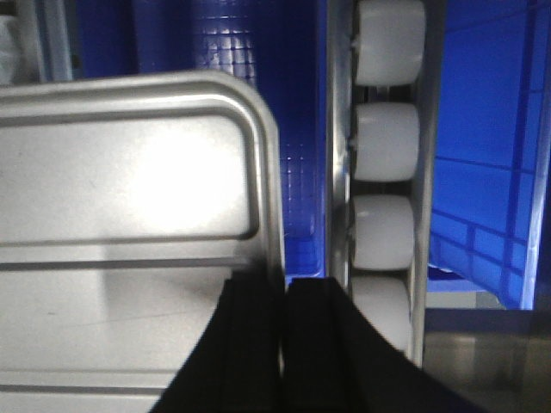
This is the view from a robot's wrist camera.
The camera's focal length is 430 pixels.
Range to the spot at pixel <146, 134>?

4.8 in

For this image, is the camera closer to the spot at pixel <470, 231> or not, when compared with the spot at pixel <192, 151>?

No

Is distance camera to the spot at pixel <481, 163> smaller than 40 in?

Yes

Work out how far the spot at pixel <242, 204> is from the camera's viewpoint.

5.0 in

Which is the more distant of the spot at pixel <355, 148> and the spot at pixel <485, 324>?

The spot at pixel <485, 324>

